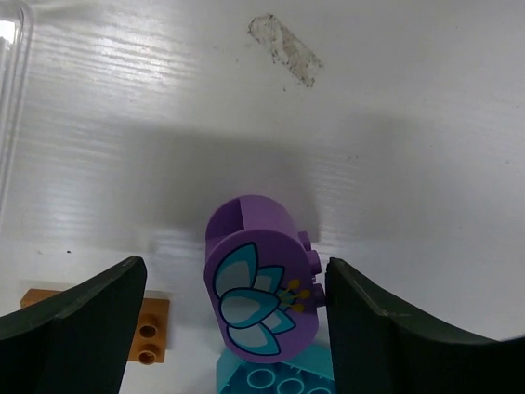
If detections are sorted by top-left-origin y in ascending order, which comes first, the orange two-by-four brick near (x=149, y=344) or the purple lego near (x=262, y=264)? Answer: the purple lego
Going from the bottom of the image toward the top, which do you get to later: the purple lego near (x=262, y=264) or the orange two-by-four brick near (x=149, y=344)? Answer: the purple lego
Suppose the camera faces due south. Is the purple lego near (x=262, y=264) on the west or east side of the orange two-by-four brick near (x=149, y=344)? Answer: west
Suppose someone exchanges the positions of the purple lego near (x=262, y=264) and the orange two-by-four brick near (x=149, y=344); where would the orange two-by-four brick near (x=149, y=344) sit relative to the purple lego near (x=262, y=264) in the photo, right or left? Answer: right
